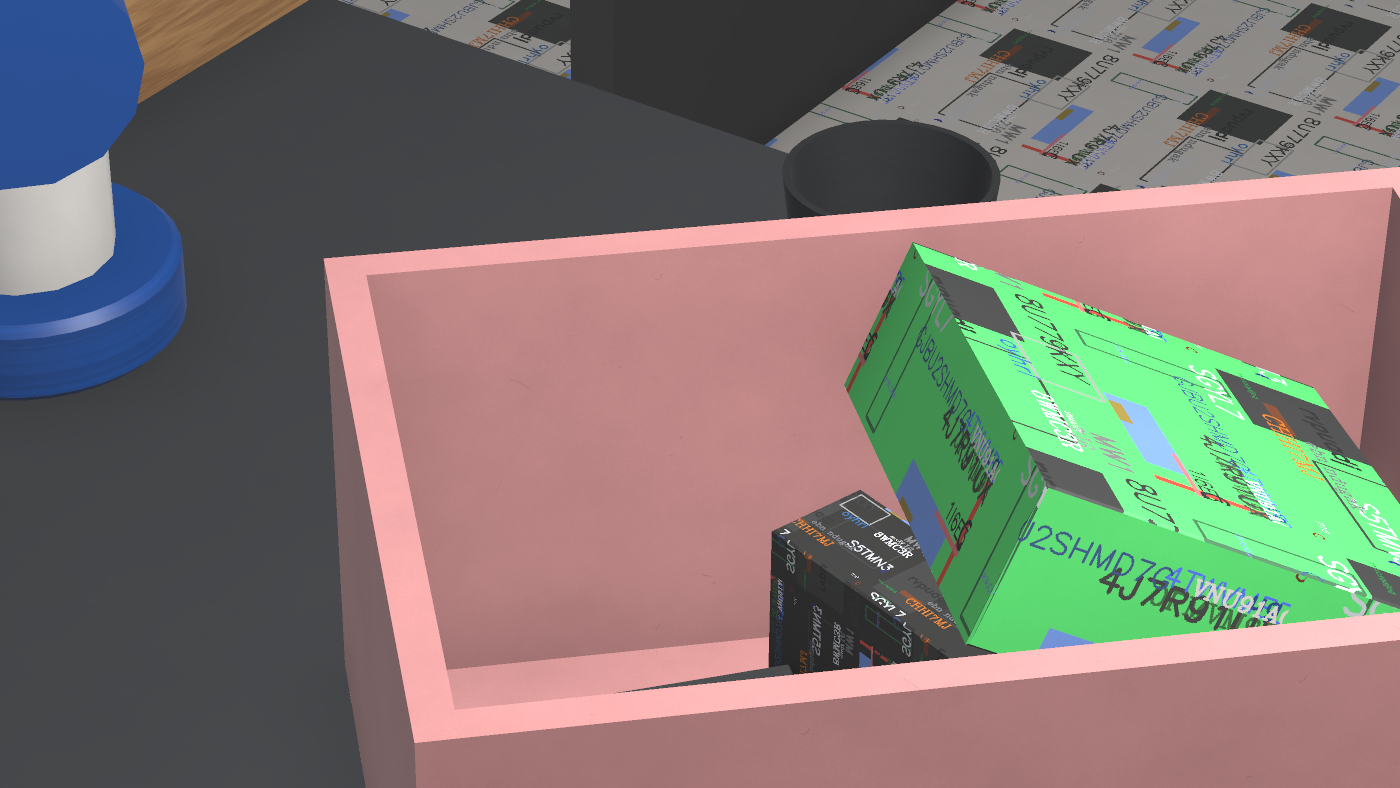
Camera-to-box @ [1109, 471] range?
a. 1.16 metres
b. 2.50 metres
a
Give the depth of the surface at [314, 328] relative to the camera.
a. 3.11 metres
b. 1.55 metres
b
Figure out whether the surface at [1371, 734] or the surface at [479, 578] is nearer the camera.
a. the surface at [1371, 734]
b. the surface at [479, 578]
a
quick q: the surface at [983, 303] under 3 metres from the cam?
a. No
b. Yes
b
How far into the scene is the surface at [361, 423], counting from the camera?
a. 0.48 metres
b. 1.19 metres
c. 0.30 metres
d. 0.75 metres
b
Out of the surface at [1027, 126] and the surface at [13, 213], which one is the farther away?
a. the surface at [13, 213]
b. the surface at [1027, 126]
b
